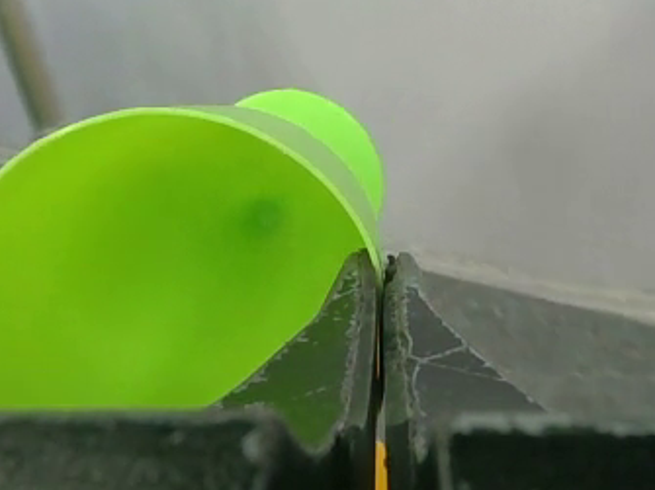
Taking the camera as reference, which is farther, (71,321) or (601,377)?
(601,377)

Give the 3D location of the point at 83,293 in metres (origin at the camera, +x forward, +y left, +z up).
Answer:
(0.156, 0.048, -0.009)

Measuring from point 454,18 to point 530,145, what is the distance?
134 mm

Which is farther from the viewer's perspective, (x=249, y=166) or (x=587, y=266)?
(x=587, y=266)

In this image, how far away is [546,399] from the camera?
66.9 centimetres

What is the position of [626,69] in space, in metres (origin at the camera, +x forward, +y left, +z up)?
(0.568, -0.232, 0.136)

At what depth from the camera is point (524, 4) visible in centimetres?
55.8

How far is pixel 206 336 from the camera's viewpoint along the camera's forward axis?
17.2cm

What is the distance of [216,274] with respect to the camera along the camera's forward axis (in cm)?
17.6

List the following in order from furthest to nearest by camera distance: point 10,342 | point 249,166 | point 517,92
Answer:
point 517,92
point 249,166
point 10,342

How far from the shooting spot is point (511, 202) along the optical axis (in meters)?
0.698

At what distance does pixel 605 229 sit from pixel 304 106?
22.62 inches

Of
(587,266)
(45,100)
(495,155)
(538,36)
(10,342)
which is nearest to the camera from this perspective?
(10,342)

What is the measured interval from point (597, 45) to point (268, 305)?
47.2 centimetres

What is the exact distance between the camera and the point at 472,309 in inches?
29.26

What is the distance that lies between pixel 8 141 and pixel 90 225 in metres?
0.849

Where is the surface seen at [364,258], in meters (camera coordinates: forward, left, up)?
(0.137, -0.007, -0.002)

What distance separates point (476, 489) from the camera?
0.035 m

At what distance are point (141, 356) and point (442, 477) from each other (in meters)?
0.132

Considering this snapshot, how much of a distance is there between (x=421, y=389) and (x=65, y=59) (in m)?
0.767

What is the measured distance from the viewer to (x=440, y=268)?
2.534 ft

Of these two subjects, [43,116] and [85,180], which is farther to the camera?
[43,116]

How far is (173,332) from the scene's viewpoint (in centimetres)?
16.9
